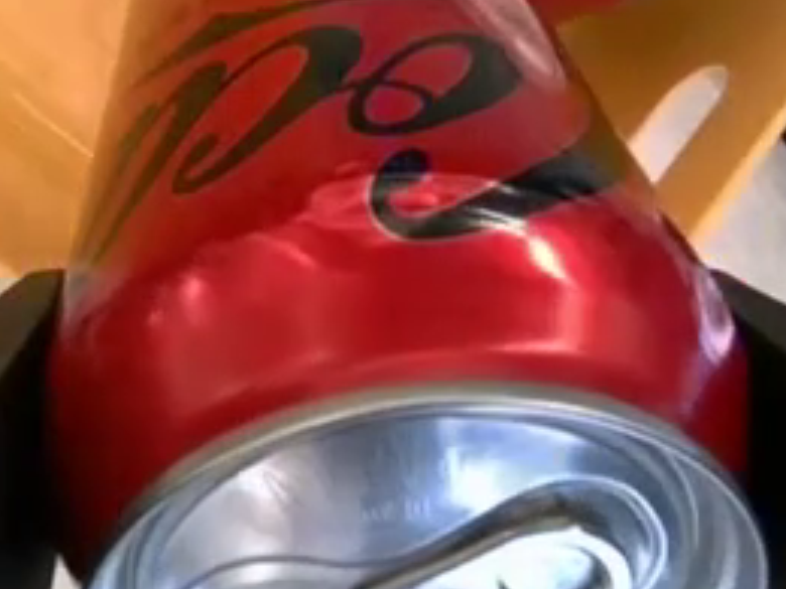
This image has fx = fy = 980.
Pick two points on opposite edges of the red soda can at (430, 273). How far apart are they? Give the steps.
Actual size ≈ 5.4 cm
Edge pixels: (71, 273), (705, 273)
Size in the image = 705 - 71 = 634 px
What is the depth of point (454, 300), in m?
0.072
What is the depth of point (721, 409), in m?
0.078
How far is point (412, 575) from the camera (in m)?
0.076
